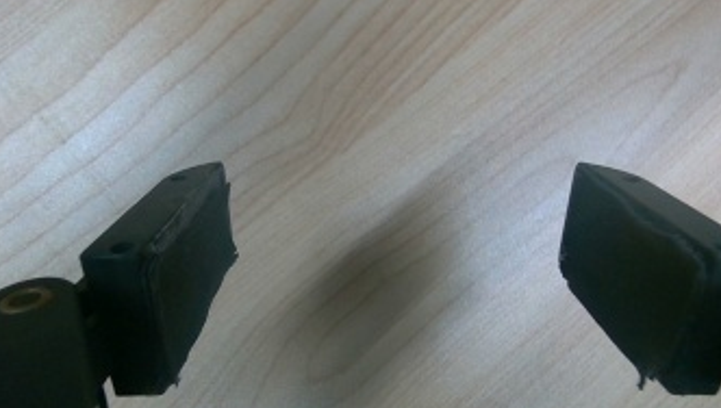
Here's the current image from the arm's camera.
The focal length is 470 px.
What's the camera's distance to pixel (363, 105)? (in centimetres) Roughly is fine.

Approximately 14 centimeters

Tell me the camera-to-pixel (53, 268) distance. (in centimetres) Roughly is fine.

Approximately 14 centimeters

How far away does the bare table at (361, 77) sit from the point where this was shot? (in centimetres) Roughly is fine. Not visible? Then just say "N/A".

Approximately 15 centimeters

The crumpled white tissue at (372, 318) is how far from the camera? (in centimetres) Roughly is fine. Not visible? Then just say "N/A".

N/A

